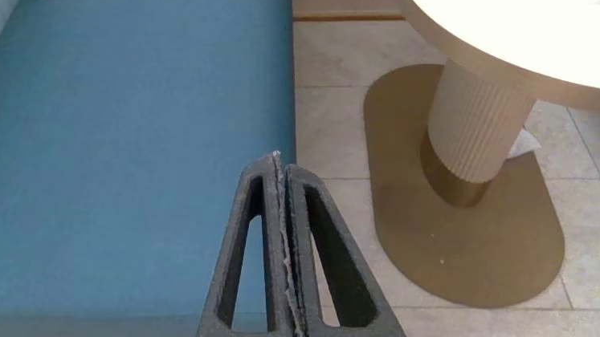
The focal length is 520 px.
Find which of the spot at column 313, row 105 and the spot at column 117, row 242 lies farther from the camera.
The spot at column 313, row 105

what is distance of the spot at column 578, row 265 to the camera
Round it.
115cm

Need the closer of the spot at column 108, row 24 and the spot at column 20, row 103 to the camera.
The spot at column 20, row 103

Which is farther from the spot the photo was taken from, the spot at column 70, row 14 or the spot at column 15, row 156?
The spot at column 70, row 14

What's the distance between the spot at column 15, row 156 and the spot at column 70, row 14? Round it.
37cm

